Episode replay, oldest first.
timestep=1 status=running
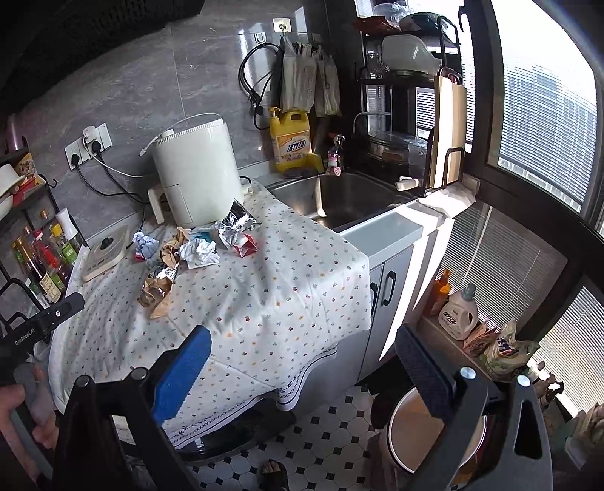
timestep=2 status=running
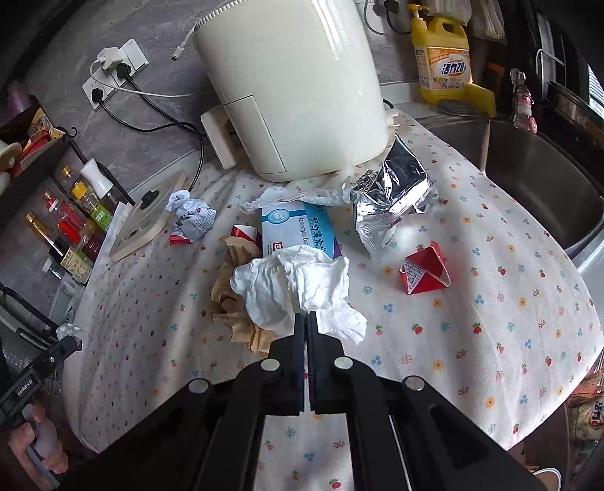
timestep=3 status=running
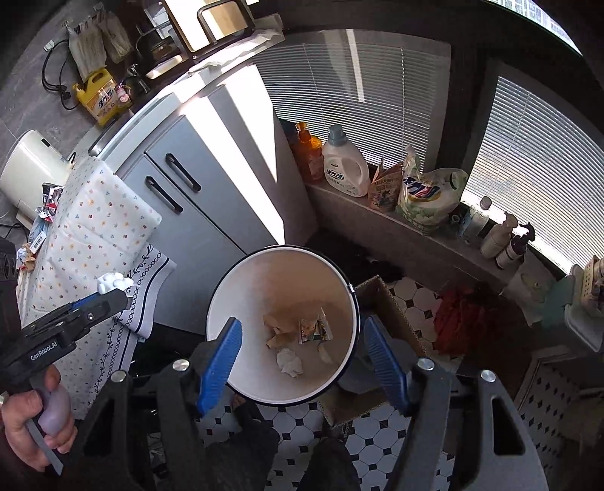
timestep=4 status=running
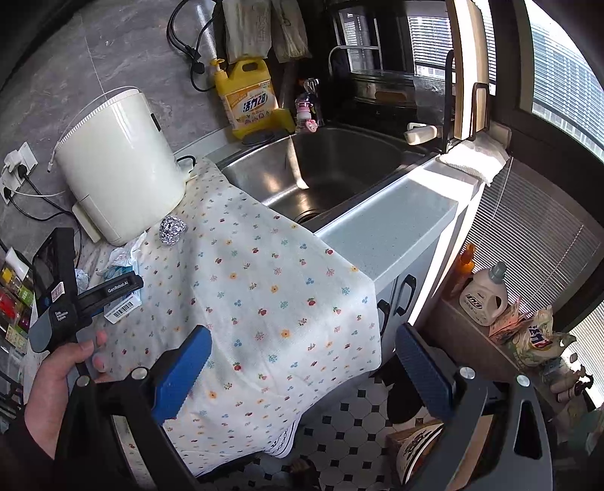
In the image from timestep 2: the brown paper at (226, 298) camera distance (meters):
0.187
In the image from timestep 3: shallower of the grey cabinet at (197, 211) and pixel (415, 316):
grey cabinet at (197, 211)
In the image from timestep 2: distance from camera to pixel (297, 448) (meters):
0.121
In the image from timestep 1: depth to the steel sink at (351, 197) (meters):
0.763
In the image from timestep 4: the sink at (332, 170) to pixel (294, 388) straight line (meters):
0.501
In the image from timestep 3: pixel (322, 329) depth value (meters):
0.489
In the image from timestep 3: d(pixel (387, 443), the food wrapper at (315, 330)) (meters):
0.718
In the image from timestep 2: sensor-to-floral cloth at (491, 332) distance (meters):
0.115
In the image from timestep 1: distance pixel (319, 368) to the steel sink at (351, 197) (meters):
0.556
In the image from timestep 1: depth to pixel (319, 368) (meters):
0.615
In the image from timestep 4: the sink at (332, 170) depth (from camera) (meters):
0.556
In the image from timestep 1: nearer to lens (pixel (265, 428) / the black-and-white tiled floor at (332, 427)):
pixel (265, 428)
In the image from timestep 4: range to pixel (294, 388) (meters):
0.219
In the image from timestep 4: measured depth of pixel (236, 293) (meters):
0.228
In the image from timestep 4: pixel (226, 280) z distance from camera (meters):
0.238
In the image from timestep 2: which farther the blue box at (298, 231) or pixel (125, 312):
pixel (125, 312)
